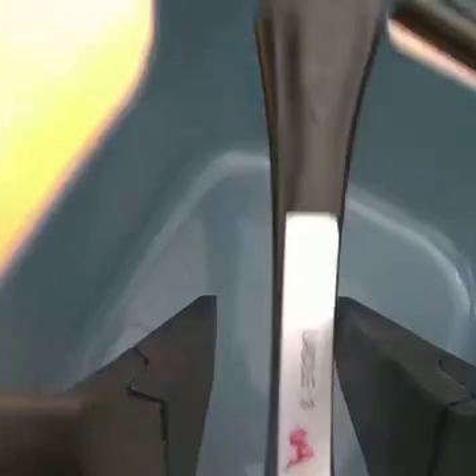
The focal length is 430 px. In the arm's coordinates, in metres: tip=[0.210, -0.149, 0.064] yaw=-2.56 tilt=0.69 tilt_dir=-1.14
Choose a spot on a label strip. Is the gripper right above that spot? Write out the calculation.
Label strip: at (310, 345)
Spot straight below the gripper: (282, 313)
Error right in the image ≈ 0.004 m
Error up in the image ≈ -0.009 m
Image right, in the arm's axes = (cos(yaw), sin(yaw)) = (cos(-2.56), sin(-2.56)) = (-0.836, -0.549)
Image up, in the arm's axes = (-sin(yaw), cos(yaw)) = (0.549, -0.836)
Move = error right × image right + error up × image up = 0.004 × (-0.836, -0.549) + (-0.009) × (0.549, -0.836) = (-0.008, 0.005) m
Goal = tip + move = (0.210, -0.149) + (-0.008, 0.005) = (0.202, -0.144) m
Distance to move = √((-0.008)² + 0.005²) = 0.009 m
Lined up (within 0.02 m)? 0.009 < 0.02, so yes
